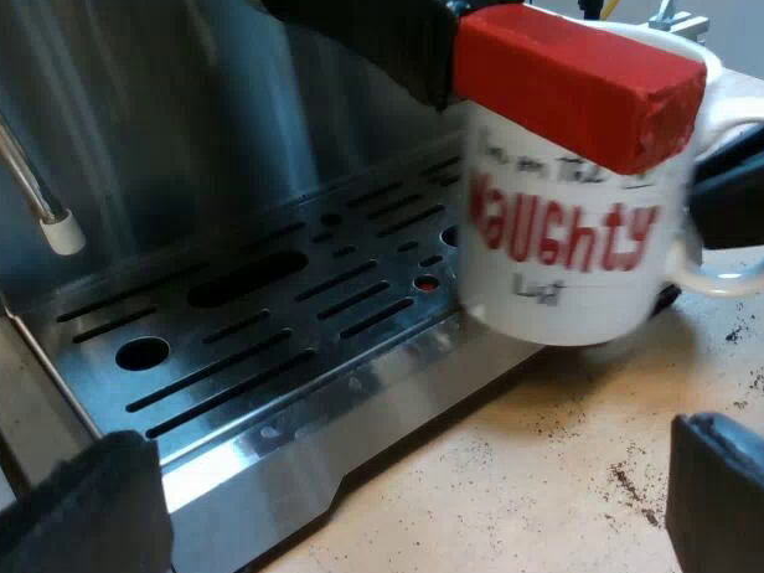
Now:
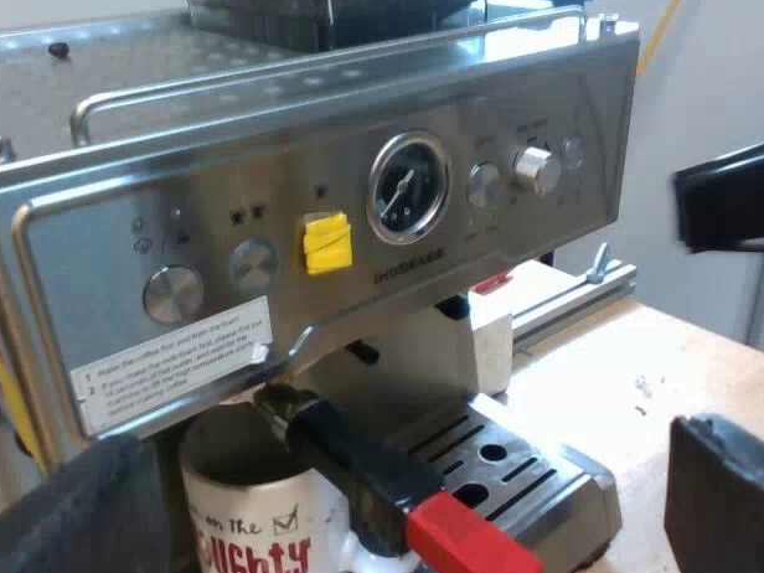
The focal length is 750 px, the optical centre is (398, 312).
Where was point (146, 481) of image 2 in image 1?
on the gripper
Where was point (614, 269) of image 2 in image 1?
[683, 20]
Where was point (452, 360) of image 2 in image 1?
hidden
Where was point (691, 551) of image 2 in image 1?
on the gripper
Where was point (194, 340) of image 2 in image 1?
out of view
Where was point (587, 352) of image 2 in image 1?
hidden
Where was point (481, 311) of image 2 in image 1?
hidden
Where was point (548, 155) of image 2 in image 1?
out of view
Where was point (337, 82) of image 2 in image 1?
out of view
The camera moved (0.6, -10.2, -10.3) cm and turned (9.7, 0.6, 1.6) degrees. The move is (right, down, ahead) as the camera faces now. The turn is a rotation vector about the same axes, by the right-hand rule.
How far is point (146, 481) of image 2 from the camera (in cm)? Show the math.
Same point in image 1: it moves with the camera, so can't triangulate
Estimated depth ≈ 11.4 cm
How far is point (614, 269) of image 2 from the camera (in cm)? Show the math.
Same point in image 1: (683, 20)
Lens distortion: small
With the camera's turn undone = (683, 20) rotated by (-9.7, -0.6, -1.6) degrees = (654, 152)
Disparity in y = 152 - 269 = -117 px
Pixels from centre = 152 - 312 = -160 px
Depth = (focal length * move down - pixels from centre * move ahead) / disparity = (750 * (-10.2) - (-160) * (-10.3)) / (-117) = (-7650 - 1648) / (-117) = -9298 / (-117) = 79.5 cm
